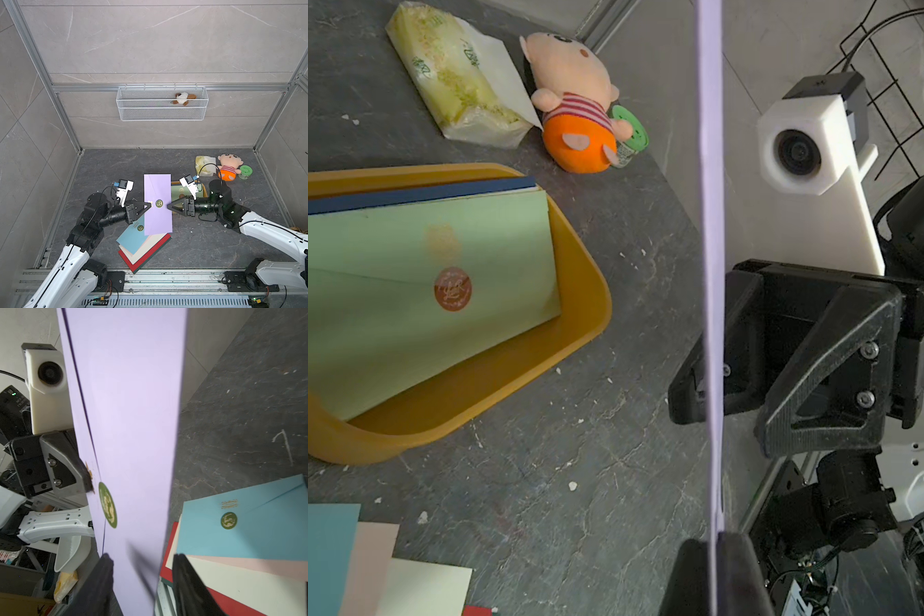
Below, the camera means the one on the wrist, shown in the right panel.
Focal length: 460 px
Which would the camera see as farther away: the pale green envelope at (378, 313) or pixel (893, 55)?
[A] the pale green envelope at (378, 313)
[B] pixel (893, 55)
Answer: B
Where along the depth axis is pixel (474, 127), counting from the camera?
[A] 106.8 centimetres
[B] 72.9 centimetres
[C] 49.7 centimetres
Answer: C
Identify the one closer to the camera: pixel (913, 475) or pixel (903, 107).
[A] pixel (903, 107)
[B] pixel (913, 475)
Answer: B
